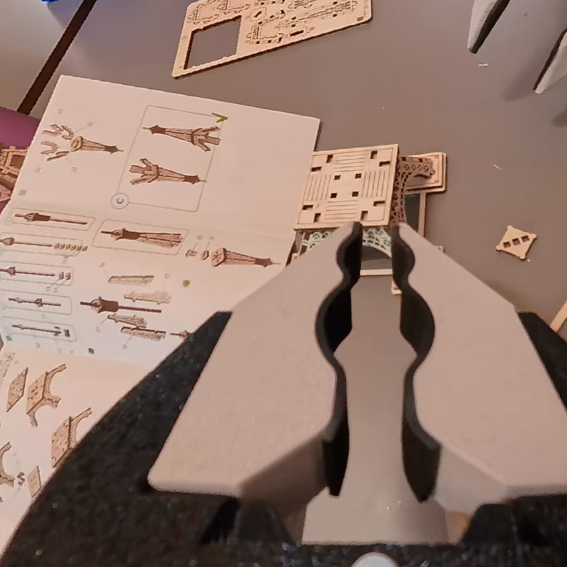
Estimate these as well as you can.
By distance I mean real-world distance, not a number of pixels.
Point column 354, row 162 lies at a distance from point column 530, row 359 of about 16 cm.
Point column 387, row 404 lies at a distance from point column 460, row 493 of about 14 cm.
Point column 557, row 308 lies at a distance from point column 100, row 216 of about 25 cm.
